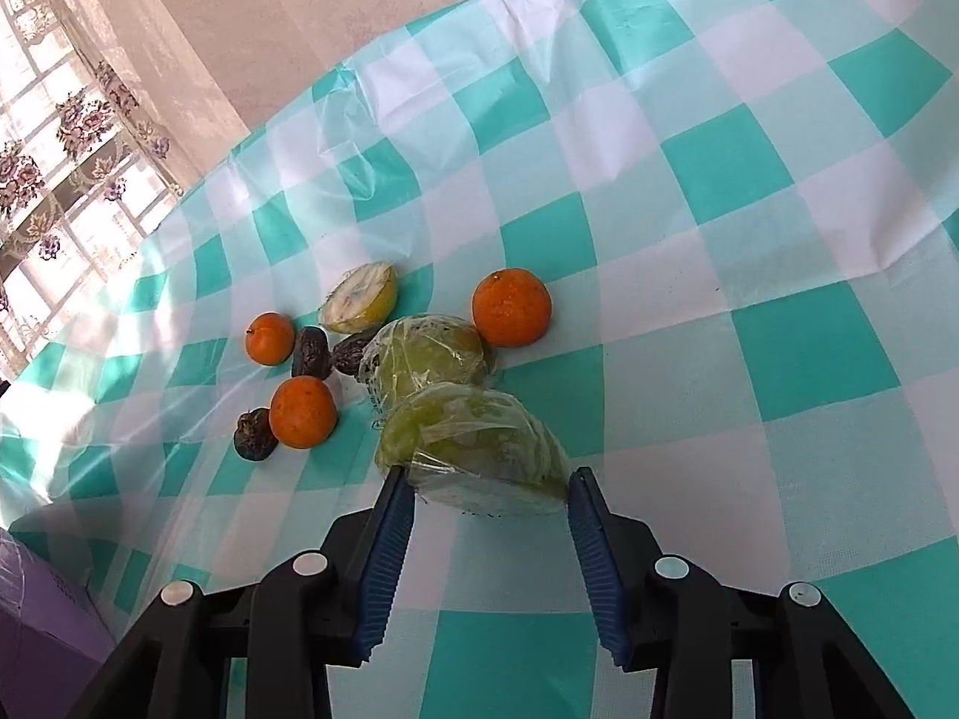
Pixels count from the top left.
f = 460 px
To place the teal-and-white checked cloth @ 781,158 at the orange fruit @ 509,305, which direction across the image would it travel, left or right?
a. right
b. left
b
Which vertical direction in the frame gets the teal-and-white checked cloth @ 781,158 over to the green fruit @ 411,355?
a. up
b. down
b
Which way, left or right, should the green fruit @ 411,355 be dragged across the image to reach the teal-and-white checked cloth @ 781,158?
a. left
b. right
b
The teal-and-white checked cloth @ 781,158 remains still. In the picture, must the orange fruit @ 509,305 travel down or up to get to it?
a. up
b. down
a
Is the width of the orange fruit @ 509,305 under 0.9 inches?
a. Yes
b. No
b
